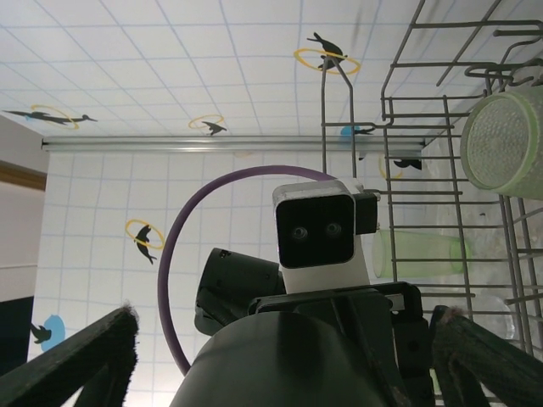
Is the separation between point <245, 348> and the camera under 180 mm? Yes.
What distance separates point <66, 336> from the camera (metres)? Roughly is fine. 0.81 m.
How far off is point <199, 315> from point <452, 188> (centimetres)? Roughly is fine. 51 cm.
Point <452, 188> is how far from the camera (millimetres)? 589 mm.
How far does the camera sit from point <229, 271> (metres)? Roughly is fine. 0.26 m.
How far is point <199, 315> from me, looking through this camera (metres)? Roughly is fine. 0.26 m.
